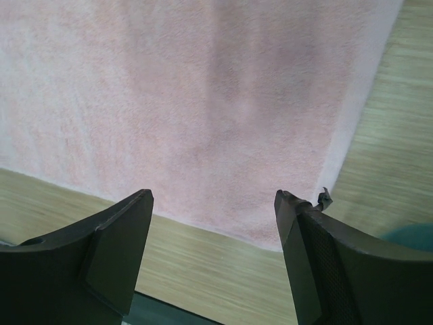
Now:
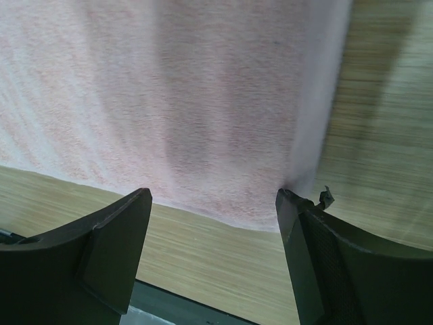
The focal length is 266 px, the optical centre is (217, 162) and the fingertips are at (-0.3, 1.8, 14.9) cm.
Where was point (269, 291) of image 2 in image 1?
[270, 302]
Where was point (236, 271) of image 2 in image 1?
[247, 284]
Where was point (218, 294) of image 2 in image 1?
[223, 306]
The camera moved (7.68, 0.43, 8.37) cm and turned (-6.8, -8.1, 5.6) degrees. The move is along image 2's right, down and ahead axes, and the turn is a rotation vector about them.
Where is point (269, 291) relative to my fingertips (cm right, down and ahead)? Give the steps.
In image 1: (270, 302)
Lens distortion: small
With the camera's turn undone = (270, 302) rotated by (6.8, 8.1, -5.6) degrees = (319, 261)
Shift in x = 319 - 269 = 50 px
Pixels from centre = 319 - 217 = 102 px
Depth = (focal length * move right - pixels from centre * move ahead) / shift = (266 * 7.68 - 102 * 8.37) / 50 = (2042.88 - 853.74) / 50 = 1189.14 / 50 = 23.8 cm
Right of the camera: about 4.7 cm
Down from the camera: about 11.7 cm
Offset = (right, down, depth) - fingertips = (4.7, 11.7, 23.8) - (-0.3, 1.8, 14.9) = (5.0, 9.9, 8.9) cm
If I closed now, would that point be between the fingertips? no
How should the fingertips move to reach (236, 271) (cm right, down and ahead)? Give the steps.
In image 1: (247, 284)
Lens distortion: small
With the camera's turn undone = (247, 284) rotated by (6.8, 8.1, -5.6) degrees = (294, 245)
Shift in x = 294 - 236 = 58 px
Pixels from centre = 294 - 217 = 77 px
Depth = (focal length * move right - pixels from centre * move ahead) / shift = (266 * 7.68 - 77 * 8.37) / 58 = (2042.88 - 644.49) / 58 = 1398.39 / 58 = 24.1 cm
Right of the camera = (x - centre x) * depth / focal length = (236 - 217) * 24.1 / 266 = 1.7 cm
Down from the camera = (y - centre y) * depth / focal length = (271 - 162) * 24.1 / 266 = 9.9 cm
Offset = (right, down, depth) - fingertips = (1.7, 9.9, 24.1) - (-0.3, 1.8, 14.9) = (2.0, 8.1, 9.2) cm
If I closed now, would that point be between the fingertips? no
